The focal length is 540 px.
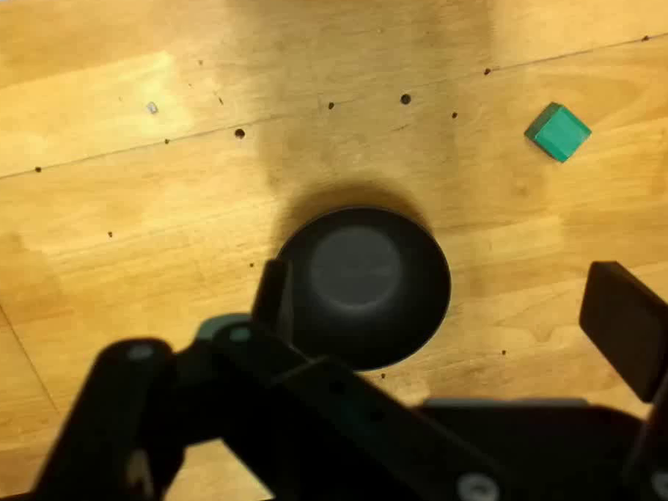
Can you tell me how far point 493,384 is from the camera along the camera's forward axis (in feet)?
1.79

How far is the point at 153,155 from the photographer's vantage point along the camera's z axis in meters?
0.46

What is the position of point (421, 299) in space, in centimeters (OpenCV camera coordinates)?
(7.9, 4.4, 48.3)

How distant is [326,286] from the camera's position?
501 mm

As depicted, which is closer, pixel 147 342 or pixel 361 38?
pixel 147 342

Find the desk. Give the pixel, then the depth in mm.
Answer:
(56, 283), 501 mm

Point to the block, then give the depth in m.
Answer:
[558,133], 0.446 m

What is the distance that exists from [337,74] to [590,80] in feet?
0.69

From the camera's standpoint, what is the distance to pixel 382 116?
455 millimetres

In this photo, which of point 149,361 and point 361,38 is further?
point 361,38

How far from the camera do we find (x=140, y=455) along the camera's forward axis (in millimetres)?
84

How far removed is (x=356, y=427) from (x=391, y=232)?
0.40 meters

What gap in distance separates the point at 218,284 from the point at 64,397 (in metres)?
0.20

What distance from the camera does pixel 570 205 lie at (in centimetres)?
48.3

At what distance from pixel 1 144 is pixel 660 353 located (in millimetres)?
499

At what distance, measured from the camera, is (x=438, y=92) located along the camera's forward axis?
0.45 metres

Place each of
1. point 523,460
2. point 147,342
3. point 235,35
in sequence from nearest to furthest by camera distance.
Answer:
point 523,460
point 147,342
point 235,35

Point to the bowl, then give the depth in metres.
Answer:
(366, 287), 0.503 metres

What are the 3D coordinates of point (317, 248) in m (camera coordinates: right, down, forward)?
(-0.014, -0.002, 0.486)

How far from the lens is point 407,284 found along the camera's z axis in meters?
0.49
